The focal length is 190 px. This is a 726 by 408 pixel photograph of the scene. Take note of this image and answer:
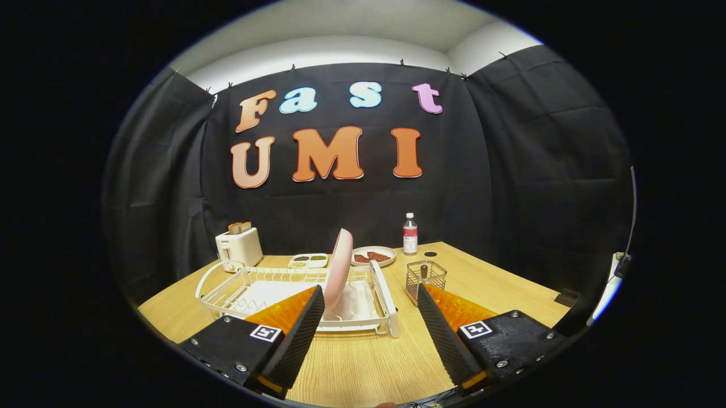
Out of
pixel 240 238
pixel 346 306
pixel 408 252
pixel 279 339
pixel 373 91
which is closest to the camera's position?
pixel 279 339

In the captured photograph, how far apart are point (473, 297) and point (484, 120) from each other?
1.09m

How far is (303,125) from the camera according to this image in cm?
80.5

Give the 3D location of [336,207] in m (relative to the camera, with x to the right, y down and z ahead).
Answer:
(-0.145, -0.020, 0.857)

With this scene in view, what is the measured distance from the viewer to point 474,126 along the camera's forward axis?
2.820 ft

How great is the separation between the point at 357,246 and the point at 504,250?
2.734 ft

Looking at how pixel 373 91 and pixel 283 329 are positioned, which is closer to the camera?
pixel 283 329

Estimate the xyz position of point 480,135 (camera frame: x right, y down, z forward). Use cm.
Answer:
(66.5, -51.8, 86.3)

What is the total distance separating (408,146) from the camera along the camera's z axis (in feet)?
2.85

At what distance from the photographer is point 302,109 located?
79.5 centimetres

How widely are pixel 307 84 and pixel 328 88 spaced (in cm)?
13.8

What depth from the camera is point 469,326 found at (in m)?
0.07

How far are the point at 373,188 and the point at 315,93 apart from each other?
2.295 feet

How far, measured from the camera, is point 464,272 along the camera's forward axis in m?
0.50

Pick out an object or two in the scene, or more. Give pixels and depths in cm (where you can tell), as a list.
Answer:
- wire basket [426,279]
- pink plate [338,270]
- dish rack [274,292]: 40.9 cm

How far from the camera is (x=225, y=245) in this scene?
0.48m

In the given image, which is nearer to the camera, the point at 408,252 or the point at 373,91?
the point at 408,252

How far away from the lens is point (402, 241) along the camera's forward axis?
2.953 ft
